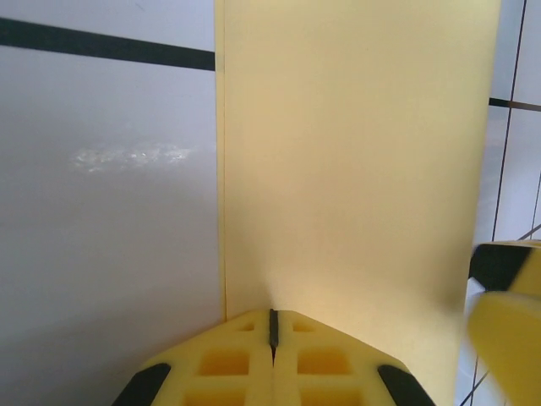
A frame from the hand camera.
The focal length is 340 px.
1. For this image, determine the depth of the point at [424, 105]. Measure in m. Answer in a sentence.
From the lens, the point at [424, 105] is about 0.135 m away.
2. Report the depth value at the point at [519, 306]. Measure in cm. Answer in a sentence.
Along the camera's viewing axis, the point at [519, 306] is 7.8 cm out.
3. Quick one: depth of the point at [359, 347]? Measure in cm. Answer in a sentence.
The camera sees the point at [359, 347] at a depth of 7.1 cm.
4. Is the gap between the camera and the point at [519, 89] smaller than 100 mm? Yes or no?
no
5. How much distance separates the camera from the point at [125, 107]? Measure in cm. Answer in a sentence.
In camera coordinates, the point at [125, 107] has a depth of 6.3 cm.
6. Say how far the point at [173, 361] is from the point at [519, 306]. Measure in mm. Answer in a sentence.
Measured point to point, the point at [173, 361] and the point at [519, 306] are 79 mm apart.
